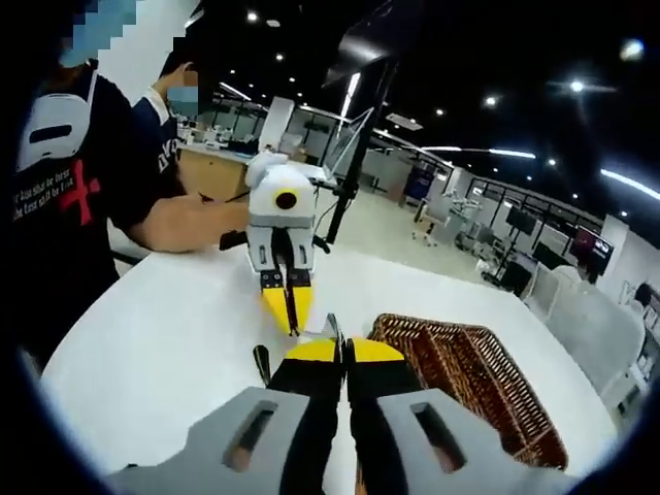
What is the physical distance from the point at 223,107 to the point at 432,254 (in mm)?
6449

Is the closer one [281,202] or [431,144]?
[281,202]

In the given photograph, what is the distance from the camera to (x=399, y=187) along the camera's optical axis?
5.567m

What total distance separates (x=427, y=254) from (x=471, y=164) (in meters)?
3.696

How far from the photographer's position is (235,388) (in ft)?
0.546

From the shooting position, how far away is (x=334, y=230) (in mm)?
831

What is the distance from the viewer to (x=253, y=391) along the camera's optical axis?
0.182 ft

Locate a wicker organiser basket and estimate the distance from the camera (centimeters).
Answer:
[464,382], 24.1 centimeters

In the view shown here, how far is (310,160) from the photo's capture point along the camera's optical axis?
555.0 centimetres

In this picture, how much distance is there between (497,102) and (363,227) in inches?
127.23

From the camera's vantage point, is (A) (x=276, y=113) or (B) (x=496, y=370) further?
(A) (x=276, y=113)

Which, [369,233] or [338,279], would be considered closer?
[338,279]

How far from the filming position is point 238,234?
250mm

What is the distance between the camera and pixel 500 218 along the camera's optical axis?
451.1 cm

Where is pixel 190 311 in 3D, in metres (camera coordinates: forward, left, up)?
(0.227, 0.201, -0.097)

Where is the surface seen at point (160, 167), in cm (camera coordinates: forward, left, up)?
(46.4, 55.2, 21.9)

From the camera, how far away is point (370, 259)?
0.585 meters

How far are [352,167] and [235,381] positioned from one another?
710 millimetres
